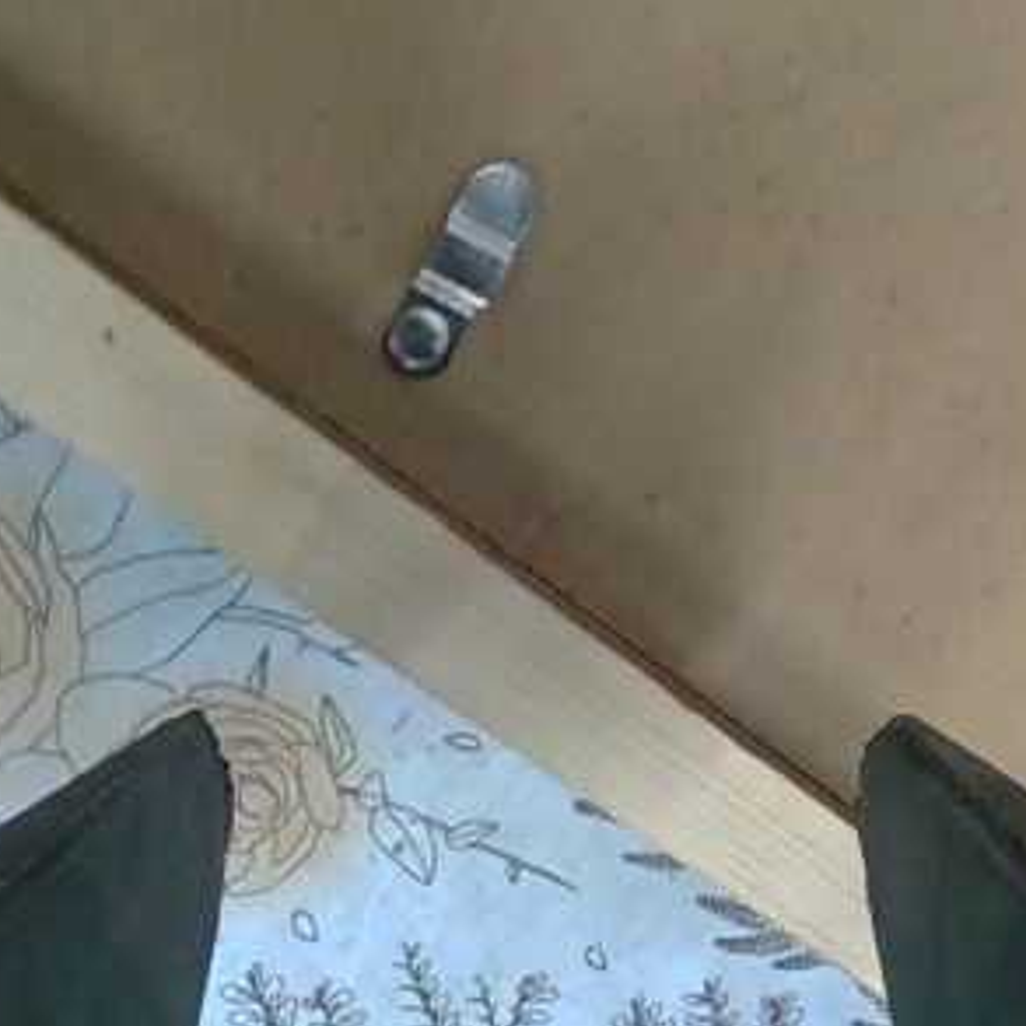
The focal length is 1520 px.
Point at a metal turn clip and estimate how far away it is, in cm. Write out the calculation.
Pixel: (495, 208)
Opposite edges: (407, 376), (518, 166)
Span in the image = √((518 − 407)² + (376 − 166)²) = 238 px
Actual span ≈ 2.4 cm
Depth = focal length × actual span / span in the image = 1520 × 2.4 / 238 = 15.3 cm
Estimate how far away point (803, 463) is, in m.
0.167
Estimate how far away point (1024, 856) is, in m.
0.103
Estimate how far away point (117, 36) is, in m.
0.138
